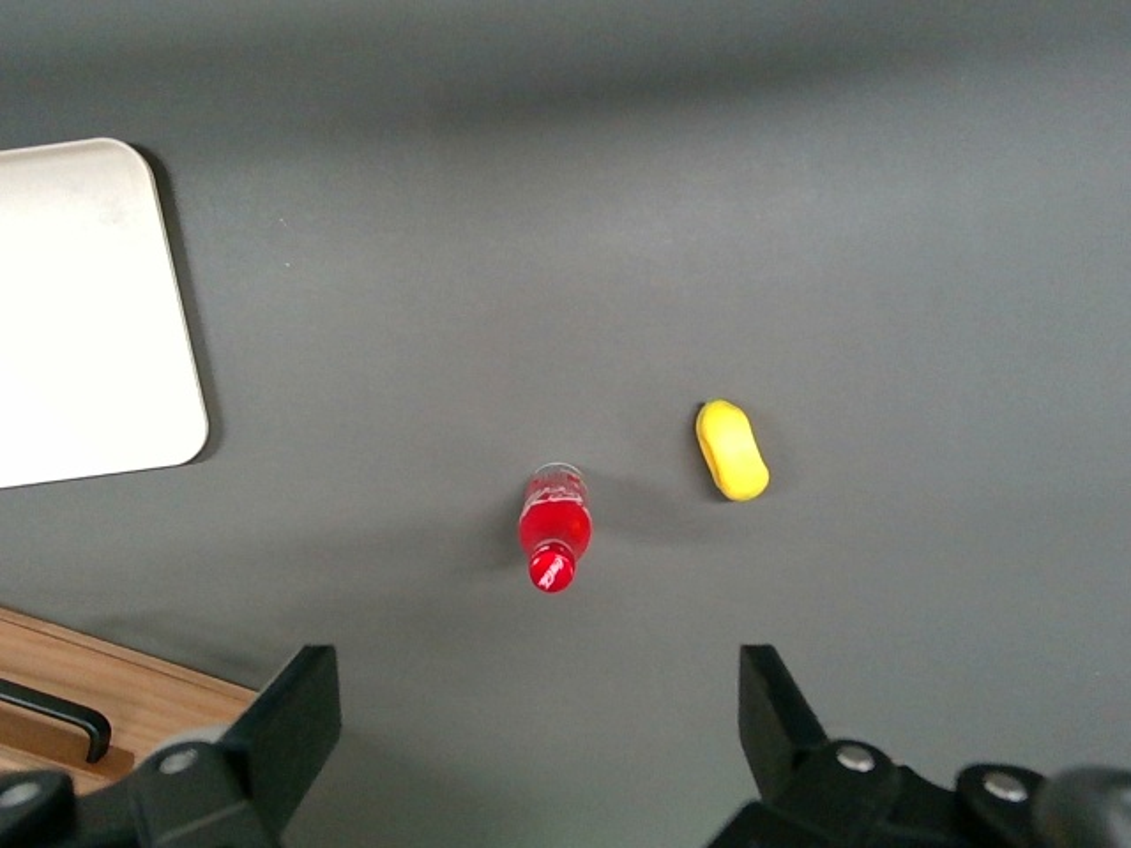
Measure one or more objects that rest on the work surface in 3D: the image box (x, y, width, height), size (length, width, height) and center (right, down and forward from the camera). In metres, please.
red bottle: [518, 463, 74, 131], [0.048, 0.041, 0.185], [-0.007, 0.065, 0.502] m
yellow object: [696, 399, 74, 103], [0.081, 0.042, 0.051], [0.133, 0.019, 0.563] m

